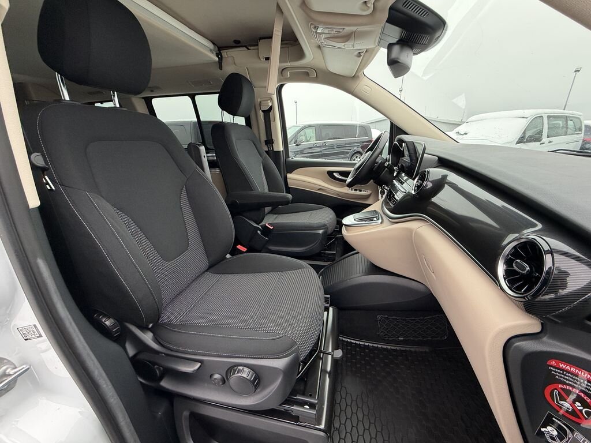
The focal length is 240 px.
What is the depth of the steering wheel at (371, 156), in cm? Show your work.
Opposite edges: (388, 132), (347, 187)
Real span ≈ 41.1 cm
Span in the image = sqrt((388 - 347)^2 + (187 - 132)^2) = 69 px
Depth = focal length * real span / span in the image = 240 * 41.1 / 69 = 143.0 cm
